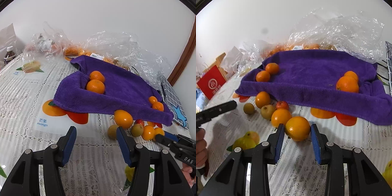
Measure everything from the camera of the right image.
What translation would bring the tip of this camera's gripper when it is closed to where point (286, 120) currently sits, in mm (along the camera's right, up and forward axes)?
(-17, 11, 4)

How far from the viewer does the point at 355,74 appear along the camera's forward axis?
0.157 metres

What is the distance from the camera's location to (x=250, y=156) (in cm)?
6.1

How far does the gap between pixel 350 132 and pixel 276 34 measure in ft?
1.909

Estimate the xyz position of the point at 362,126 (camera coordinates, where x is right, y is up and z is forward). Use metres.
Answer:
(0.109, -0.044, 0.113)

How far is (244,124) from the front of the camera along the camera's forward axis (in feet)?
0.542

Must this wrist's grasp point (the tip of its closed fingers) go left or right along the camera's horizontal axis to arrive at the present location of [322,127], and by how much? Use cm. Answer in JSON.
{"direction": "right", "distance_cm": 3.7}

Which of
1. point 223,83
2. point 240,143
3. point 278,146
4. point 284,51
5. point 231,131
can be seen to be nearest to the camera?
point 278,146

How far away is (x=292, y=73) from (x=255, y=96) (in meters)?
0.119

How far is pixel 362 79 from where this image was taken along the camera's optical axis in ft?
0.561

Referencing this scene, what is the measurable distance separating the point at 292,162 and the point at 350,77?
16.1cm

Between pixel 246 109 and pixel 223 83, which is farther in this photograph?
pixel 223 83

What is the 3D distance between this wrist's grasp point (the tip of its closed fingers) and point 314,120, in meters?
0.033

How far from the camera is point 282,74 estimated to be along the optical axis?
261mm

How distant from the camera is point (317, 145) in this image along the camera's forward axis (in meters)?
0.075

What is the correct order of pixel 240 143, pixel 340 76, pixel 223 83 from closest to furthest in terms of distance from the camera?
1. pixel 240 143
2. pixel 340 76
3. pixel 223 83

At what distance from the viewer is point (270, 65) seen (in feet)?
0.835

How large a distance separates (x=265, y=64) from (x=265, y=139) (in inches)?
9.64

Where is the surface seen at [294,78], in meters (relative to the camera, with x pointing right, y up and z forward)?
(0.002, 0.049, 0.232)

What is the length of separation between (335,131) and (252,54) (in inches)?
17.71

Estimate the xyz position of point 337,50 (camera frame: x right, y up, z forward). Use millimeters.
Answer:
(153, 171, 273)

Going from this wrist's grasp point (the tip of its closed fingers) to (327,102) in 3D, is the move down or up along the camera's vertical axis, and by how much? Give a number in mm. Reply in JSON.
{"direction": "up", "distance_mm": 37}

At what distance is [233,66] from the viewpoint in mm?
525

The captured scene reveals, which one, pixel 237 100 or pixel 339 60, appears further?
pixel 339 60

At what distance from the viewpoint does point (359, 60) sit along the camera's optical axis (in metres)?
0.203

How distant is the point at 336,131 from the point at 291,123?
7.0 centimetres

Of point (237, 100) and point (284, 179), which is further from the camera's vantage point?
point (237, 100)
